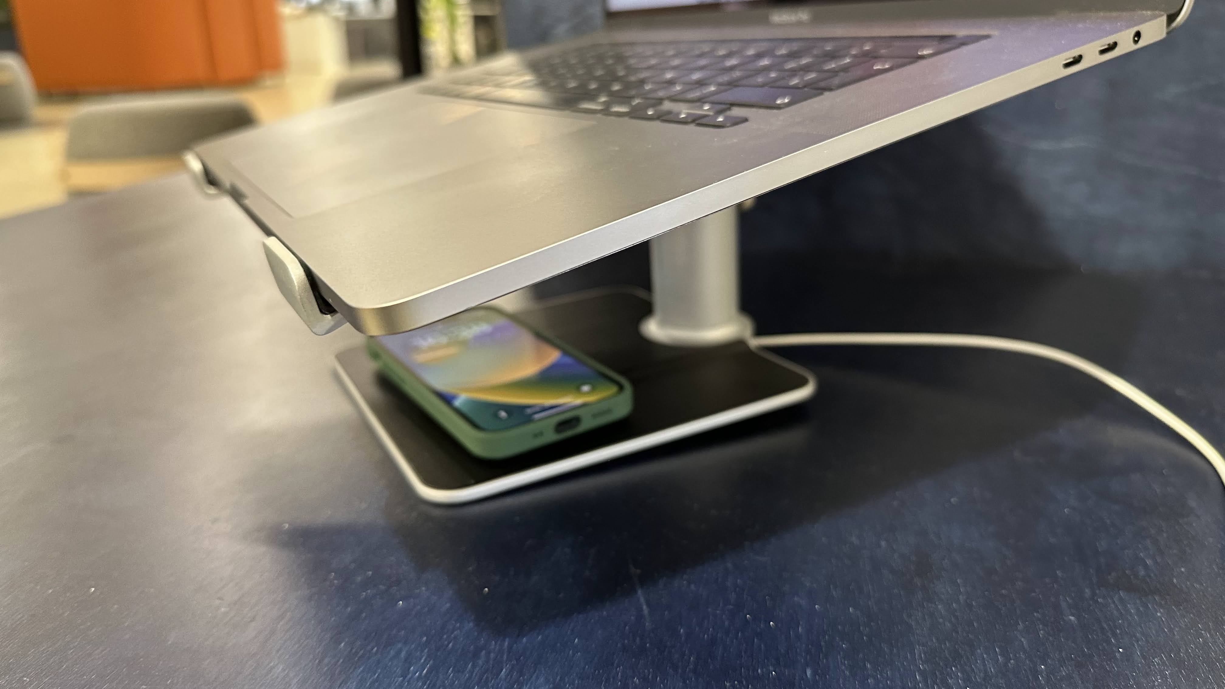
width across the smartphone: 2.3 inches
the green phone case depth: 16.5 inches
